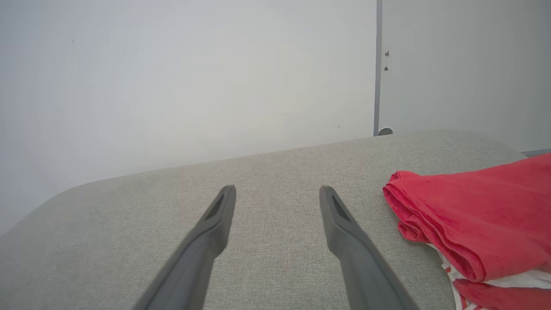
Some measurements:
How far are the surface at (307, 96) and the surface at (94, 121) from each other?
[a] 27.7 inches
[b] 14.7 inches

a

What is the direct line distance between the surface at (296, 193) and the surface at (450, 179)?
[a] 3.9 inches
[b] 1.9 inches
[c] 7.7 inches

c

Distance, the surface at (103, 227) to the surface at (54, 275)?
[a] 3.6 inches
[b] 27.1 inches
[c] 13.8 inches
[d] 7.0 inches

a

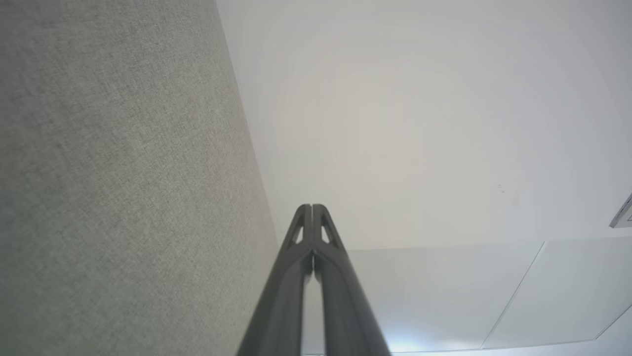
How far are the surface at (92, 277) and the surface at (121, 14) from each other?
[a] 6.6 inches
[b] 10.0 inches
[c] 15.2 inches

a

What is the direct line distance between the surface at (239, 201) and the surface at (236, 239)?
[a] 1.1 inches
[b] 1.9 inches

b

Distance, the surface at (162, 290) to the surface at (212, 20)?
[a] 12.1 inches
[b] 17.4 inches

a

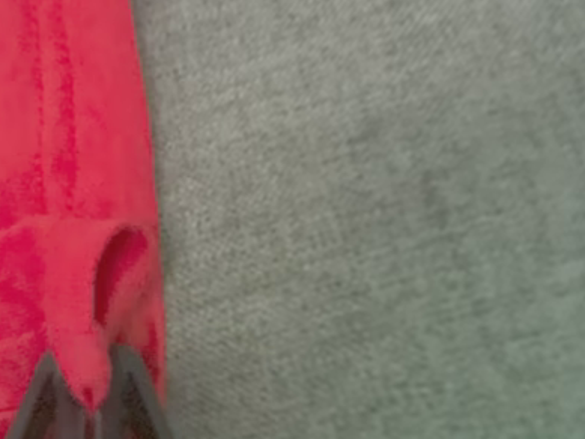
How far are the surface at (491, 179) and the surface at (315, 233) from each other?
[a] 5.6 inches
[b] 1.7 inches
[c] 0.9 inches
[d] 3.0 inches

c

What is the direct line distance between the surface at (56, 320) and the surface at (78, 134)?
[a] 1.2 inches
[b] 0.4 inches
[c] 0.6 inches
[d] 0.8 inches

a

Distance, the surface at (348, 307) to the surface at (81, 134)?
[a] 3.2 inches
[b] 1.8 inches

b

